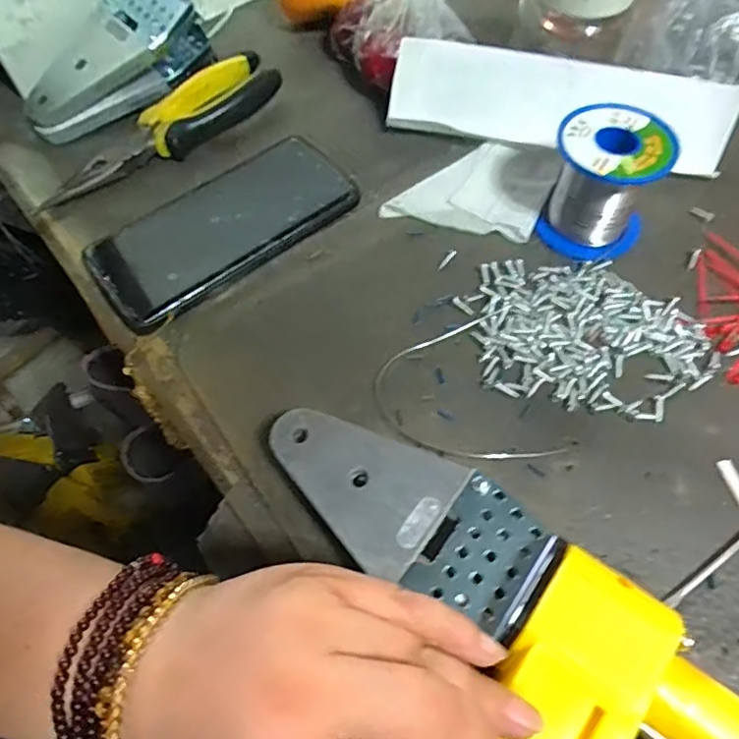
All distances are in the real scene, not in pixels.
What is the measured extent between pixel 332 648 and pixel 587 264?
277 mm

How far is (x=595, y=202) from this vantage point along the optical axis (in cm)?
34.9

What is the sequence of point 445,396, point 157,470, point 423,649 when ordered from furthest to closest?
1. point 157,470
2. point 445,396
3. point 423,649

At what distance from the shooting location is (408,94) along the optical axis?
0.399 meters

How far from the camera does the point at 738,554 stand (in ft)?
0.898

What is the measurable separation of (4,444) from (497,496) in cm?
99.3

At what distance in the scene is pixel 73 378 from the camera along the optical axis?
1143 millimetres

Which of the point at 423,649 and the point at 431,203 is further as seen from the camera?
the point at 431,203

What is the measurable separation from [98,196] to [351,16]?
0.225 metres

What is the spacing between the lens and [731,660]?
0.255 meters

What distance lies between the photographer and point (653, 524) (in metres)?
0.282

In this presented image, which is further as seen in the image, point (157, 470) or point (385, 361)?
point (157, 470)

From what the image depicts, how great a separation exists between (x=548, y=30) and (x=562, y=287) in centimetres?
18.2

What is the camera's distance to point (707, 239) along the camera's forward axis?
366 mm

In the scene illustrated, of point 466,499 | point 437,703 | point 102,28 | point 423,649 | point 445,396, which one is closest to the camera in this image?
point 437,703

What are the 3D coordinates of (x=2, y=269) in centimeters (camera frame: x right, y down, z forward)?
(-46.2, -12.6, 72.8)

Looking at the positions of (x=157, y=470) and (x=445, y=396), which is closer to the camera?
(x=445, y=396)

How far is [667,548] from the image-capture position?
10.87 inches

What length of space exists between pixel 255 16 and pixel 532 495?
1.476ft

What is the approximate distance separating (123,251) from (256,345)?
0.105 m

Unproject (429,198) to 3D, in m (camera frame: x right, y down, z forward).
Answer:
(0.040, -0.113, 0.381)

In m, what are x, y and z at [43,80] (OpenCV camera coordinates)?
(-0.229, -0.204, 0.407)

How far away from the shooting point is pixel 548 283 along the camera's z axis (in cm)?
34.6
